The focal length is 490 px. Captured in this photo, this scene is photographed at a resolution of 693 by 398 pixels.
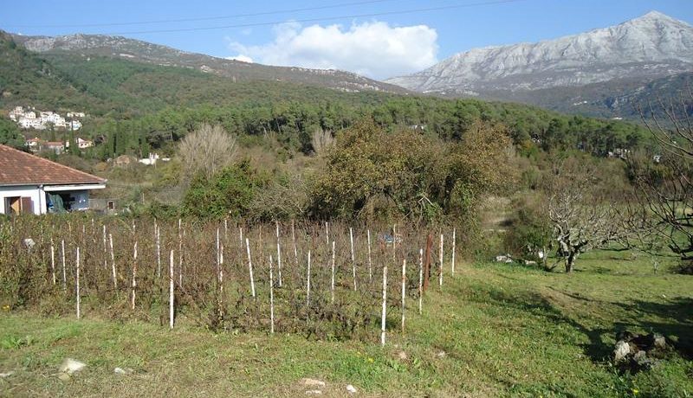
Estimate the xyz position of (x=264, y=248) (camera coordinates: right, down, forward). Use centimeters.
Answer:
(-203, 124, 1220)

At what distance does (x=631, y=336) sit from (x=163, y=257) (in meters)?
8.39

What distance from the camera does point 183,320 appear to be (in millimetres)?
7703

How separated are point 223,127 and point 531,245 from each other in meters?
34.9

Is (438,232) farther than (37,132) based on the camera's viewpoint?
No

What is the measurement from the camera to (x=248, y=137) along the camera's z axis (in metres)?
49.1

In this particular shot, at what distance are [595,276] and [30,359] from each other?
15892mm

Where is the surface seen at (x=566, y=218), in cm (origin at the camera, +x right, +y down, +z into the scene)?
(773, 68, 1723)

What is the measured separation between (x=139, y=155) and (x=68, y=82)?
133 ft

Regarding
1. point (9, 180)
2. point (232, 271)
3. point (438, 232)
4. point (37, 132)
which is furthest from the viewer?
point (37, 132)

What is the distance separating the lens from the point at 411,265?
38.3 feet

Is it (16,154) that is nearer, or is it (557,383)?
(557,383)

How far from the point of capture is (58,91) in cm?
7350

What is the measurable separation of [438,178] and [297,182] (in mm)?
5837

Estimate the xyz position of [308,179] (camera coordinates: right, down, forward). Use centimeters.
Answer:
(-152, -78, 1977)

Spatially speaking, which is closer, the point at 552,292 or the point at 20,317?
the point at 20,317

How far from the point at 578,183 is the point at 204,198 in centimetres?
1494

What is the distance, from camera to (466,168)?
1636 cm

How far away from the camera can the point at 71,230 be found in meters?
10.9

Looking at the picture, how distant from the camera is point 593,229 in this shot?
17188 mm

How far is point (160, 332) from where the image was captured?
708 cm

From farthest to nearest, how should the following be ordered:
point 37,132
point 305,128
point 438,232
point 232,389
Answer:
point 37,132, point 305,128, point 438,232, point 232,389

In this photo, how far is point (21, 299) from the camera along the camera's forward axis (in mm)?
8859
